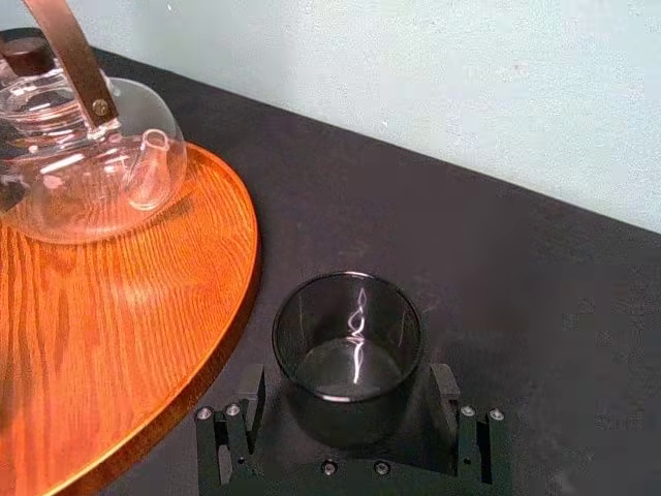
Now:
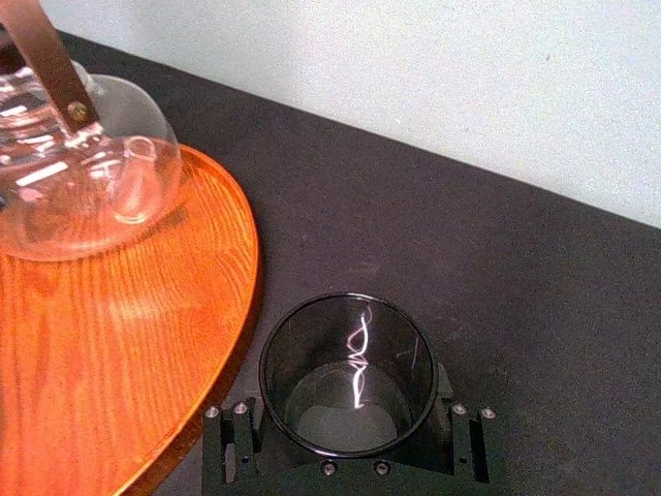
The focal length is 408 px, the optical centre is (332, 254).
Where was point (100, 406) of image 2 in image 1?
[116, 367]
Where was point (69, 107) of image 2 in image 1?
[94, 104]
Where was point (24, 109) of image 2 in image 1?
[49, 105]
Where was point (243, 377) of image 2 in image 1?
[245, 343]
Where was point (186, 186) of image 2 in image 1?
[191, 180]
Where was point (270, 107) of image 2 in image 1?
[269, 111]
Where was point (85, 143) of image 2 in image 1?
[103, 137]
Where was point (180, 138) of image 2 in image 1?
[186, 137]
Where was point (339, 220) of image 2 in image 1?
[331, 210]
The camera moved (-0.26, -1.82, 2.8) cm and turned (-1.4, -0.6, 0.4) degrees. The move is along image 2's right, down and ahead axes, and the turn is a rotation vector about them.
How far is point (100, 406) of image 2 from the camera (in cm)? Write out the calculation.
Match in image 1: (116, 367)
Lens distortion: small
Corrected for the turn = (116, 367) rotated by (1.4, 0.6, -0.4) degrees = (124, 357)
Shift in y = 357 − 406 = -49 px
Pixels from centre = 357 − 254 = 103 px
Depth = (focal length × move down − pixels from centre × move ahead) / shift = (408 × (-1.82) − 103 × 2.8) / (-49) = (-742.56 − 288.4) / (-49) = -1030.96 / (-49) = 21.0 cm
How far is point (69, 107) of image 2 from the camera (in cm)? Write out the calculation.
Match in image 1: (94, 104)
Lens distortion: small
Corrected for the turn = (94, 104) rotated by (1.4, 0.6, -0.4) degrees = (96, 95)
Shift in x = 96 − 69 = 27 px
Pixels from centre = 96 − 332 = -236 px
Depth = (focal length × move right − pixels from centre × move ahead) / shift = (408 × (-0.26) − (-236) × 2.8) / 27 = (-106.08 − (-660.8)) / 27 = 554.72 / 27 = 20.5 cm
